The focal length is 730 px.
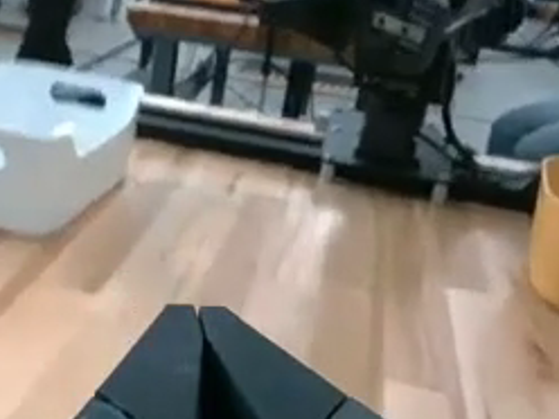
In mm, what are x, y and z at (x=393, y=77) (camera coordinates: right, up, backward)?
(103, 125, -728)

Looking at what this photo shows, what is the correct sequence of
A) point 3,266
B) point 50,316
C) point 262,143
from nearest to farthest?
point 50,316
point 3,266
point 262,143

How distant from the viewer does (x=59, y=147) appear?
0.490 m

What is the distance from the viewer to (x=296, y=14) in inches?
21.39

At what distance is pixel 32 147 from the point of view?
48.0 cm

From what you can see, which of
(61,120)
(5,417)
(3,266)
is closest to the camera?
(5,417)

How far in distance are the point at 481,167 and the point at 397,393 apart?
1.386ft

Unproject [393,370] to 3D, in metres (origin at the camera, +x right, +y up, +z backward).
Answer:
(0.064, -0.094, -0.446)

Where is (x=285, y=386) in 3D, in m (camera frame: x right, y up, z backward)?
(0.000, -0.019, -0.078)

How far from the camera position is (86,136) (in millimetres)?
654

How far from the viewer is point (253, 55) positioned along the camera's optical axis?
5.751ft

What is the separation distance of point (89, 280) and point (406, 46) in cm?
28.9

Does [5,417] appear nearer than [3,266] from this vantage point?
Yes

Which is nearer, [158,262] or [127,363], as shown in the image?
[127,363]

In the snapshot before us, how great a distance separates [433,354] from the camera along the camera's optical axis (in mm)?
472

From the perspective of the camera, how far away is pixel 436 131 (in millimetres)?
824

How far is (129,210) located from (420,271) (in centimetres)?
23.2

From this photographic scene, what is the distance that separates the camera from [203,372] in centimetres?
8.4

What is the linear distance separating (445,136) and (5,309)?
538mm

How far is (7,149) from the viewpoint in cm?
48.1

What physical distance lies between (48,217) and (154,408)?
18.40 inches

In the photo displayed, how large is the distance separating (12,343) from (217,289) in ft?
0.499

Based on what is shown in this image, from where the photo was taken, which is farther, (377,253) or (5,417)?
(377,253)
